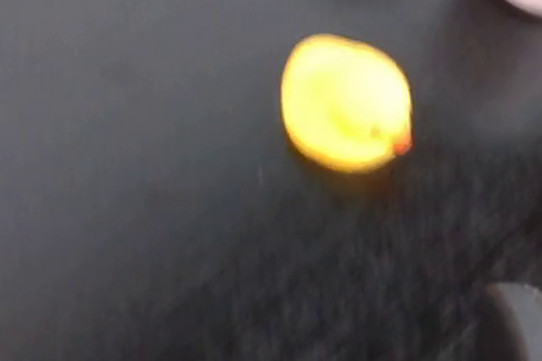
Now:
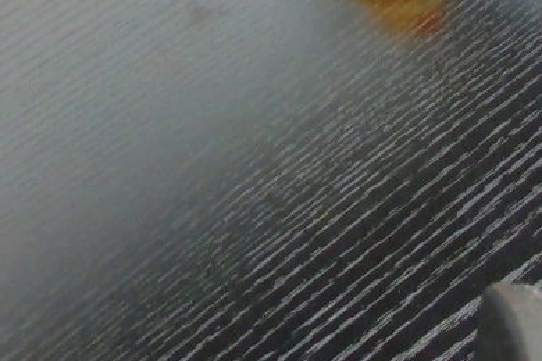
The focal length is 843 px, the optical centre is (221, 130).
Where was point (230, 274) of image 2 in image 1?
out of view
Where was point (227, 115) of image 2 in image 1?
[187, 302]
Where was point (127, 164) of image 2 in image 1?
[91, 359]
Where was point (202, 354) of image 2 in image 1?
out of view
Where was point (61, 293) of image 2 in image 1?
out of view
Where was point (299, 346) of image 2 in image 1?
out of view
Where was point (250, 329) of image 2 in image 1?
out of view
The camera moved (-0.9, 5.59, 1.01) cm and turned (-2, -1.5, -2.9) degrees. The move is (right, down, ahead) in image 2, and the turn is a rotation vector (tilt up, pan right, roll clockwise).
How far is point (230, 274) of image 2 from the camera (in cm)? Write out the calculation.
In image 1: out of view, so can't triangulate
Estimated depth: about 27.3 cm
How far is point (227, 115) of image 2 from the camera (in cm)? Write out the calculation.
In image 1: (187, 302)
Lens distortion: small
With the camera's turn undone = (187, 302) rotated by (2, 1.5, 2.9) degrees = (201, 270)
Disparity in y = 270 - 115 = 155 px
Pixels from centre = 270 - 130 = 140 px
Depth = (focal length * move down - pixels from centre * move ahead) / disparity = (843 * 5.59 - 140 * 1.01) / 155 = (4712.37 - 141.4) / 155 = 4570.97 / 155 = 29.5 cm
